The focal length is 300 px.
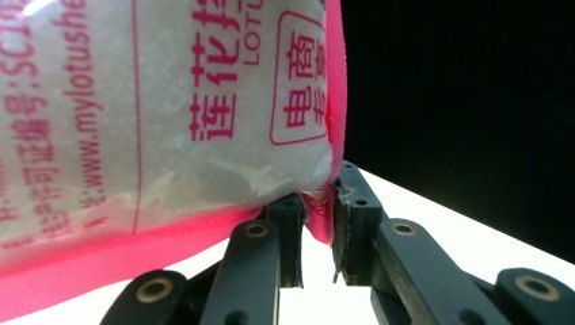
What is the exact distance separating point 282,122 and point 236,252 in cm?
3.3

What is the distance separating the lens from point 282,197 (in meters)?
0.085

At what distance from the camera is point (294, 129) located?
77mm

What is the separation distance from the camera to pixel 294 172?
8.2cm

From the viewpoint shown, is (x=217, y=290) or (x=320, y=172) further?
(x=320, y=172)

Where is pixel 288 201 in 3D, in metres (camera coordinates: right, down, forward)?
(0.000, 0.011, 0.082)

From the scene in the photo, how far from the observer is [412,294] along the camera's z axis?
0.056 m

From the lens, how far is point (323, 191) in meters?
0.089

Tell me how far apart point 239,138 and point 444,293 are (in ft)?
0.173

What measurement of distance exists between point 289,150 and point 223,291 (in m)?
0.039

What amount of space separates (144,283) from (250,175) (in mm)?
34

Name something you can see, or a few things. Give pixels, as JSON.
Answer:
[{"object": "full bag", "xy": [170, 109]}]

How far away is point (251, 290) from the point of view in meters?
0.053

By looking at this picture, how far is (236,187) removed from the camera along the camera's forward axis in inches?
3.02

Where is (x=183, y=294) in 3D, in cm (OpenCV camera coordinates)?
(-2.0, 2.5, 5.6)

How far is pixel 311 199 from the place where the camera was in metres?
0.089

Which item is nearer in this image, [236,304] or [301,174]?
[236,304]
